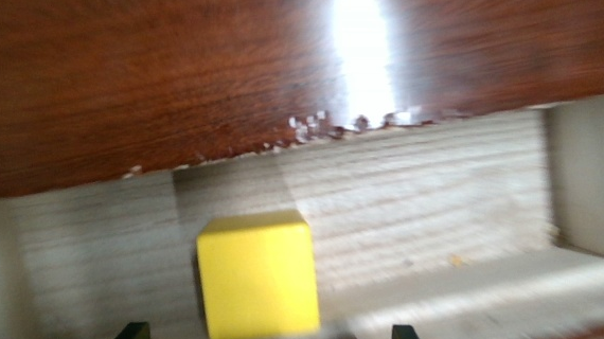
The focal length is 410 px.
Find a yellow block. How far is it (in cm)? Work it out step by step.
Pixel: (255, 257)
Edge pixels: (202, 283), (313, 270)
Apparent size = √((313 − 202)² + (283 − 270)²) = 112 px
Real size ≈ 4.9 cm
Depth = focal length × real size ÷ apparent size = 410 × 4.9 ÷ 112 = 17.9 cm
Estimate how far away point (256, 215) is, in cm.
21.4
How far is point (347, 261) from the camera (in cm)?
22.7
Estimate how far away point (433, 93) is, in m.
0.137
